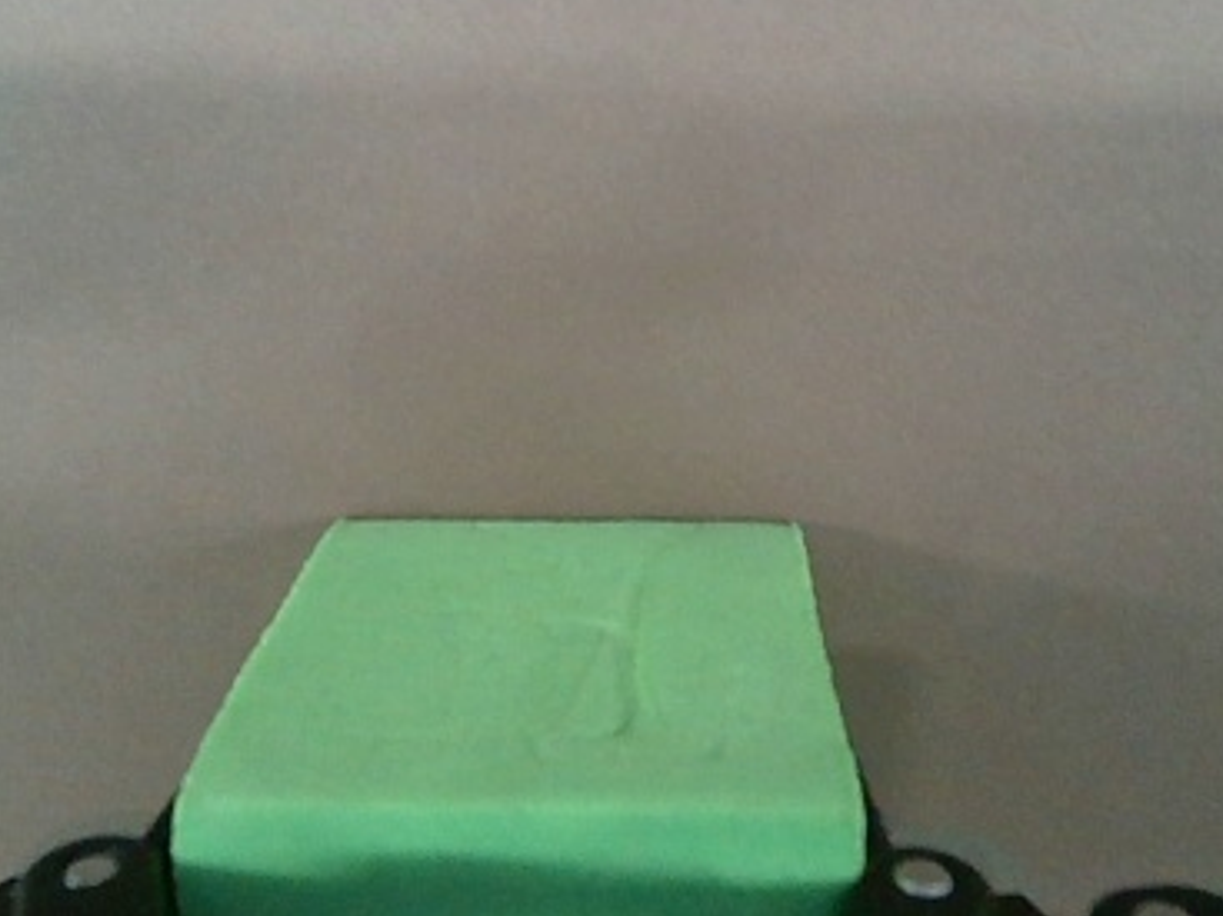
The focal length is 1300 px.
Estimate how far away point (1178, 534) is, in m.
0.162
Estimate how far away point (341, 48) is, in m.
0.148
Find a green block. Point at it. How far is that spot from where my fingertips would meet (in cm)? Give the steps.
Where the fingertips would meet: at (542, 792), depth ≈ 16.4 cm
Green block: at (521, 807), depth ≈ 10.3 cm
Forward = object depth − fingertip depth = 10.3 − 16.4 = -6.1 cm
Right of the fingertips ≈ 0.2 cm
Down from the fingertips ≈ -2.2 cm
Straight-line distance = √(forward² + right² + down²) = √((-6.1)² + 0.2² + (-2.2)²) = 6.5 cm
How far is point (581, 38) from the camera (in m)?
0.147
